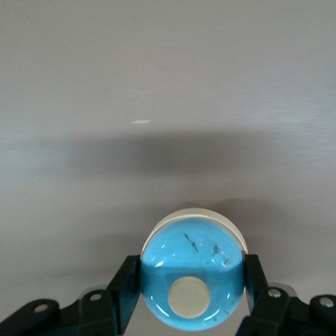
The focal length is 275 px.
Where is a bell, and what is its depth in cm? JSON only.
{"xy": [193, 280], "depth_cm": 12.6}
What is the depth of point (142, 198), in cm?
19.5
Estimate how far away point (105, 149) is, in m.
0.195
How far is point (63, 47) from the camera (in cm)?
19.1
